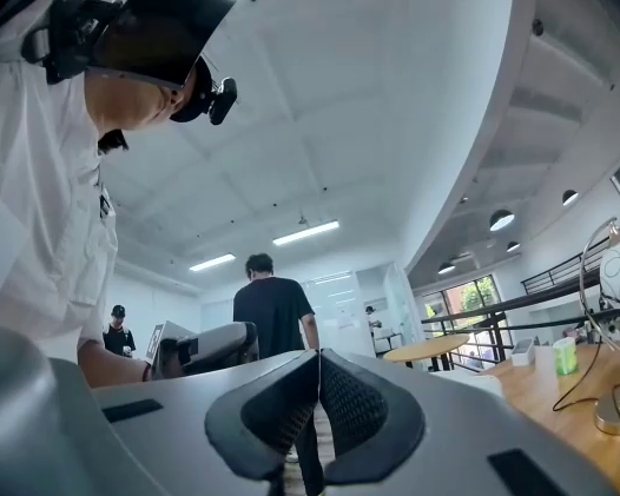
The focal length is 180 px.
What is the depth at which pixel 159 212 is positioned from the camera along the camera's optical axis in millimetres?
3185

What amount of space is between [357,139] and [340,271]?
8.767 ft

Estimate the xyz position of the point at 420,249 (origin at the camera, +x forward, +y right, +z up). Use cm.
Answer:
(272.8, 186.8, 0.4)

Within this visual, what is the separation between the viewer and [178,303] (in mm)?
4136

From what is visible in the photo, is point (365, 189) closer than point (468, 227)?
Yes

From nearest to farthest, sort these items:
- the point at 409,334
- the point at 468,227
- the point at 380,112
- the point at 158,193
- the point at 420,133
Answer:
the point at 420,133, the point at 380,112, the point at 158,193, the point at 409,334, the point at 468,227

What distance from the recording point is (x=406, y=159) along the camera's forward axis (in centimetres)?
229.4

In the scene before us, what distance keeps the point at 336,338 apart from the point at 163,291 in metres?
4.483

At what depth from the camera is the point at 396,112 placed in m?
1.987

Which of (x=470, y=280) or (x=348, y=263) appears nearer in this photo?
(x=348, y=263)

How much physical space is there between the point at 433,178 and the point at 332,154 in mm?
1690

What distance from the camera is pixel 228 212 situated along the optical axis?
144.40 inches

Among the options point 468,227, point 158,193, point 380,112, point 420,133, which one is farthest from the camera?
point 468,227

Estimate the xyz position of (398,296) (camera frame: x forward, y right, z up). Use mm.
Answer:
(3623, 1993, -1064)

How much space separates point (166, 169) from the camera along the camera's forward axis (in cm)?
246.7

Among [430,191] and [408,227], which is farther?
[408,227]

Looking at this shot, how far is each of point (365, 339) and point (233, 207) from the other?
3.839 metres

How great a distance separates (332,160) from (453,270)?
18.569ft

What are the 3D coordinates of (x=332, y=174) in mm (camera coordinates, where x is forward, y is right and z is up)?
(3236, 423, 1379)

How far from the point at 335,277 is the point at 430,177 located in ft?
9.020

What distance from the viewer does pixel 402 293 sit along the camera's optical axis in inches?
133.65

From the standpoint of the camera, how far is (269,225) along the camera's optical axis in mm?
3936

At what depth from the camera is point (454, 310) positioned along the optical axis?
5019 mm
